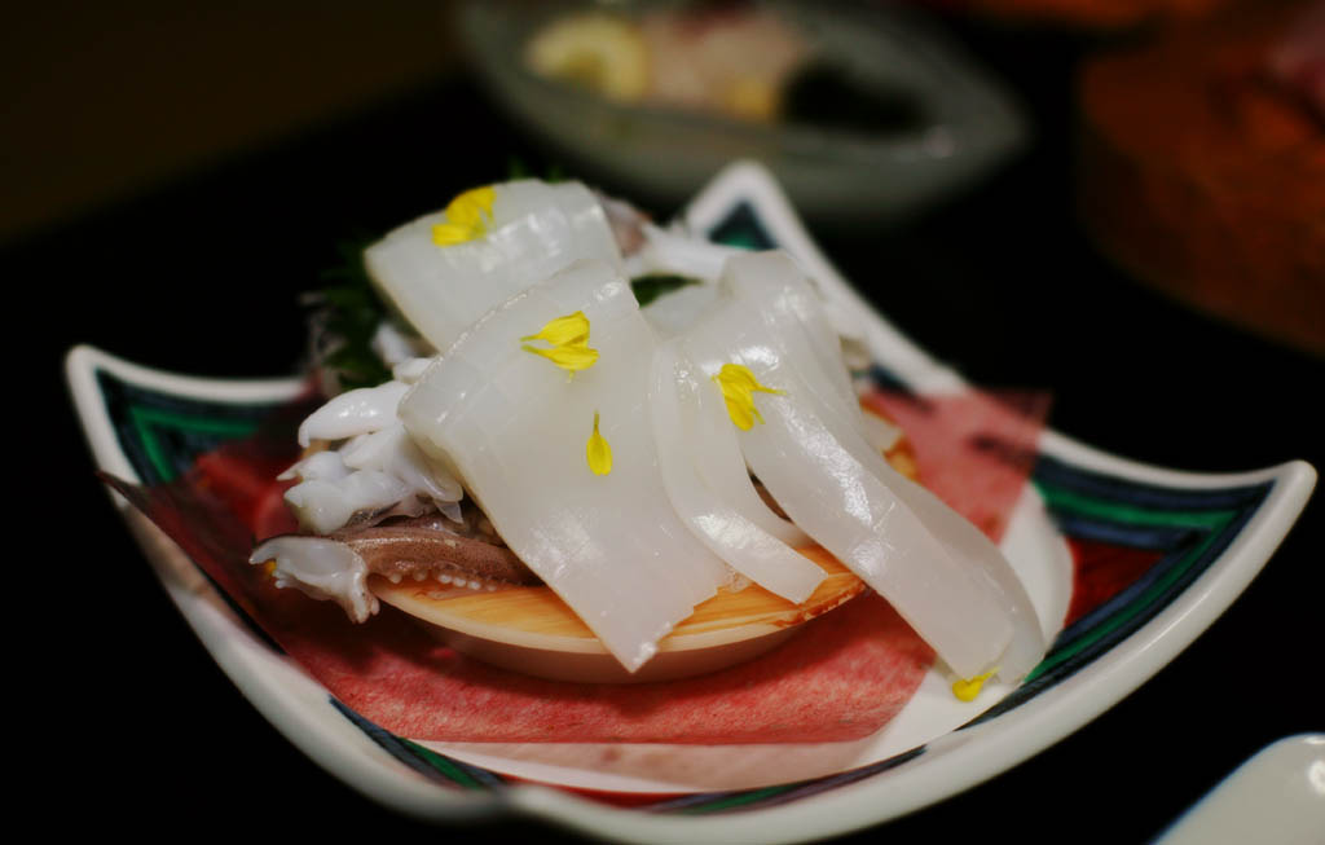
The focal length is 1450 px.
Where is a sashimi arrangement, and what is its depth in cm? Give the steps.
Location: (621, 439)
Edge pixels: (330, 399), (1012, 571)
Size in the image = √((1012 − 330)² + (571 − 399)²) = 703 px
Real size ≈ 9.8 cm
Distance = focal length × real size ÷ size in the image = 1450 × 9.8 ÷ 703 = 20.2 cm
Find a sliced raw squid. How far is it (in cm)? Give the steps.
Location: (859, 480)
Edge pixels: (723, 277), (1013, 678)
Size in the image = √((1013 − 723)² + (678 − 277)²) = 495 px
Real size ≈ 7.1 cm
Distance = focal length × real size ÷ size in the image = 1450 × 7.1 ÷ 495 = 20.8 cm
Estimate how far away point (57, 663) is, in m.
0.23
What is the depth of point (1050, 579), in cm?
23.3
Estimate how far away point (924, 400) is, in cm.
27.7
